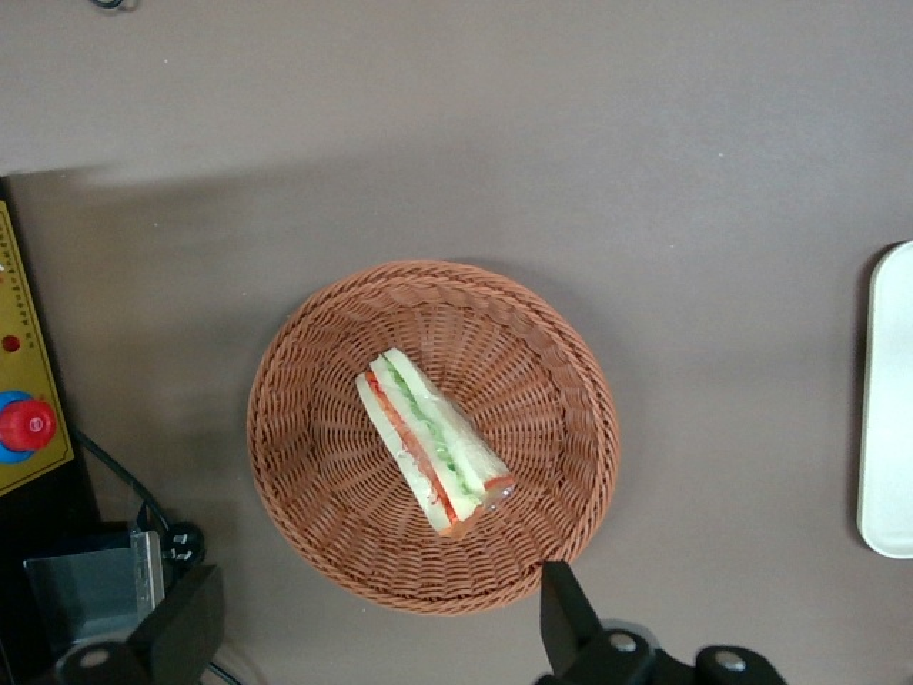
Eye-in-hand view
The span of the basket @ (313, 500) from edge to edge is 0.291 m.
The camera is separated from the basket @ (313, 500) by 0.478 m.
